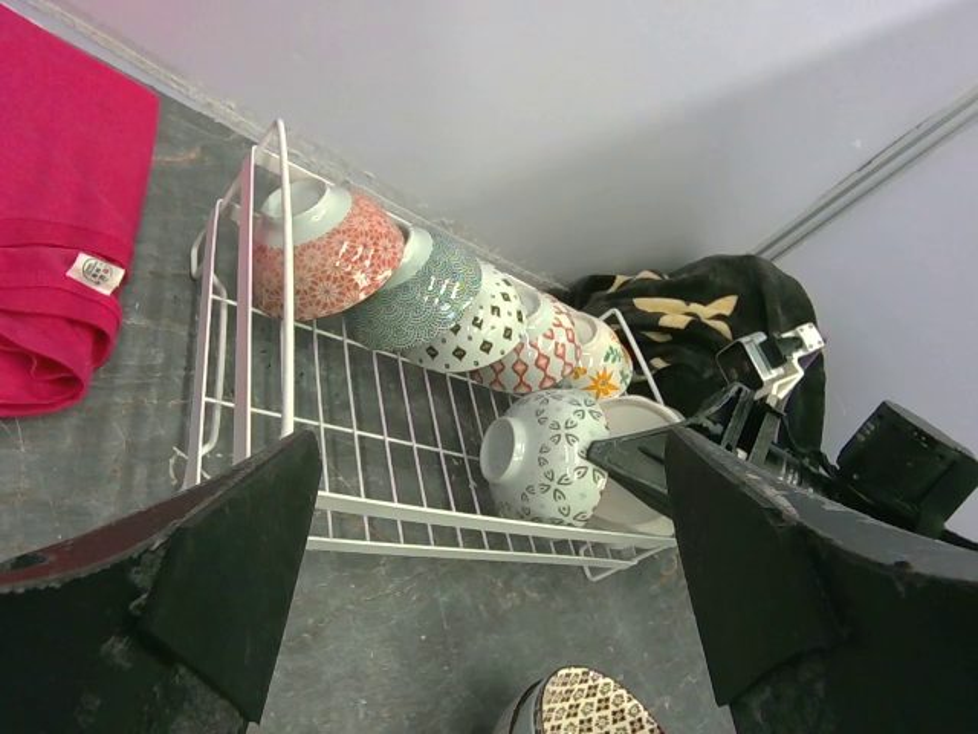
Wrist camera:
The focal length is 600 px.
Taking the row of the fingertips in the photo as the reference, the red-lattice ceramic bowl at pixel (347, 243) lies above it.
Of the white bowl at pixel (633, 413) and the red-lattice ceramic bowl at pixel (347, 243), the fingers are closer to the red-lattice ceramic bowl.
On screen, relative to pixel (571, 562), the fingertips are higher.
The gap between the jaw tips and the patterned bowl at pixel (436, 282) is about 301 millimetres.
